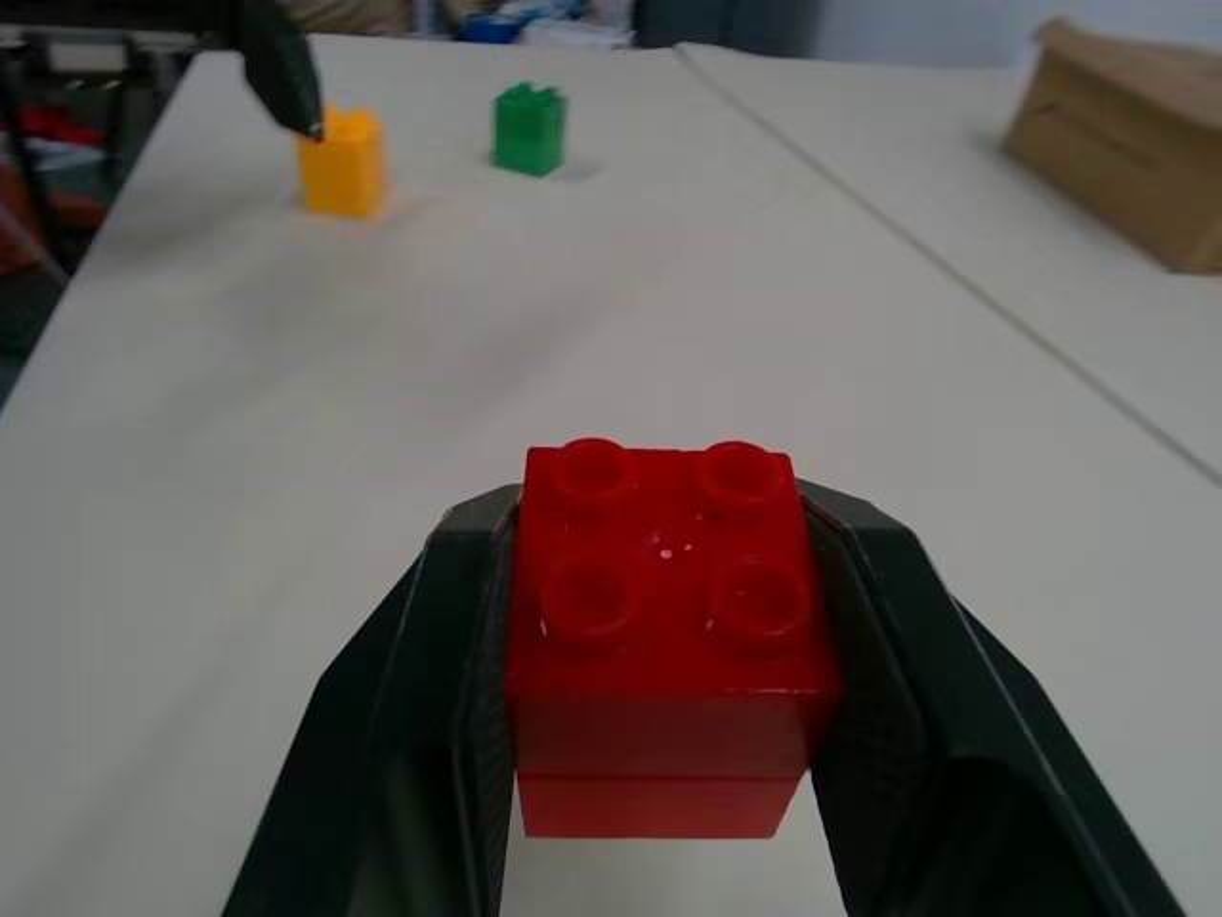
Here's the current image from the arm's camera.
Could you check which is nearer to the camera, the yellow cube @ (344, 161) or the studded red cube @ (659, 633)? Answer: the studded red cube
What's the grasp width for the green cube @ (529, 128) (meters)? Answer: about 0.041 metres
